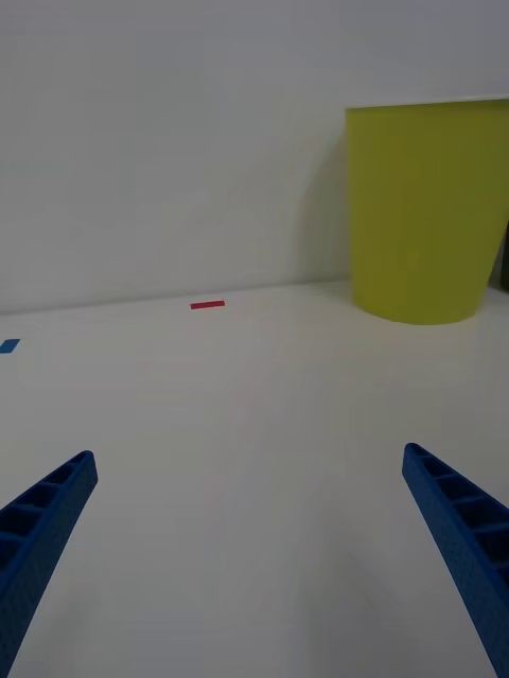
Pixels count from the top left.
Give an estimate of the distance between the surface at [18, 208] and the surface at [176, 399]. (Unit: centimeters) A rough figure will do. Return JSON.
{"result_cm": 35}
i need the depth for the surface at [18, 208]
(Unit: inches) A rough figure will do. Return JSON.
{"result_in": 21}
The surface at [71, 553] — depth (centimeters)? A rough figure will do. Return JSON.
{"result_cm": 25}
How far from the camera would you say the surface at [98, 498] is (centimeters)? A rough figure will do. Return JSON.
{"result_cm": 28}
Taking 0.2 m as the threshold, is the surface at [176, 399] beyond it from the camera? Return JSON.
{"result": true}
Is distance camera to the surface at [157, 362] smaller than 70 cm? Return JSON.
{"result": true}
